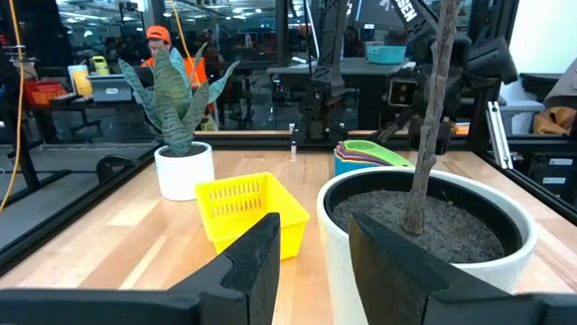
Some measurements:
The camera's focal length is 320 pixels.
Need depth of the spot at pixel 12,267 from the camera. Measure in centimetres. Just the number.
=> 37.3
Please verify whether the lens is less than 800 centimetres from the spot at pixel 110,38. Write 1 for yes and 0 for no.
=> 1
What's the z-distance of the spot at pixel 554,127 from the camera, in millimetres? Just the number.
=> 870
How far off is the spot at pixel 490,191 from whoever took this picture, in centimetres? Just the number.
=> 22.5
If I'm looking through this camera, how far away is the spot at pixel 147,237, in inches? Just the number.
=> 17.1
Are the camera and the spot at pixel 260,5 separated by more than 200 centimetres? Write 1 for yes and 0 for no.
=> 1
